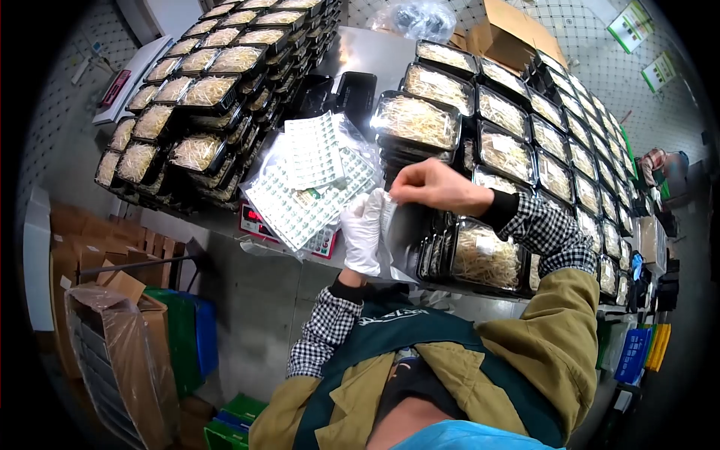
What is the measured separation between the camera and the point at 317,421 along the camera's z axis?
17.8cm

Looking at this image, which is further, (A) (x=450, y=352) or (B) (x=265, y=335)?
(B) (x=265, y=335)

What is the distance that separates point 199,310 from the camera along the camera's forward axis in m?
1.052

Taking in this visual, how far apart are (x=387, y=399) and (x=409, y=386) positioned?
0.027 meters

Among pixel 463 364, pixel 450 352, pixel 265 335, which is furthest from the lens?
pixel 265 335

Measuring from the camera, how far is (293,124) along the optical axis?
57.5 cm

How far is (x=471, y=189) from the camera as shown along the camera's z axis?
273 mm

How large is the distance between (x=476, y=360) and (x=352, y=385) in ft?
0.439

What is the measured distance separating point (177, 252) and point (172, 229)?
19.85 inches

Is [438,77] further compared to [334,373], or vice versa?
[438,77]

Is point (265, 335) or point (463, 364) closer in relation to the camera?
point (463, 364)

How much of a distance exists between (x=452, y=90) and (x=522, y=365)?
1.855 ft

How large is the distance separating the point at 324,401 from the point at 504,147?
0.575 metres

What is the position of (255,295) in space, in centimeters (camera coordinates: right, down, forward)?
(-79.4, 46.1, 139.7)

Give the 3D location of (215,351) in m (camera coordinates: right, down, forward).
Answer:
(-1.095, 0.863, 1.171)

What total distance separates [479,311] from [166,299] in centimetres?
197.5

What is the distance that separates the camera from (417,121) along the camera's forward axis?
433 mm

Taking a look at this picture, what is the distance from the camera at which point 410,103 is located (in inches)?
17.31

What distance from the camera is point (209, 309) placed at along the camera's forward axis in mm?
1152

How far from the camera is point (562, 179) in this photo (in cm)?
47.0

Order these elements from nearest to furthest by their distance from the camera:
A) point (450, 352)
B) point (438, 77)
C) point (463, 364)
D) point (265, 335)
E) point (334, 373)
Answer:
point (463, 364), point (450, 352), point (334, 373), point (438, 77), point (265, 335)

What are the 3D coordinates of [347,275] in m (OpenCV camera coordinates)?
(-0.038, 0.072, 0.353)

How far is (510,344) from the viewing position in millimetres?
212
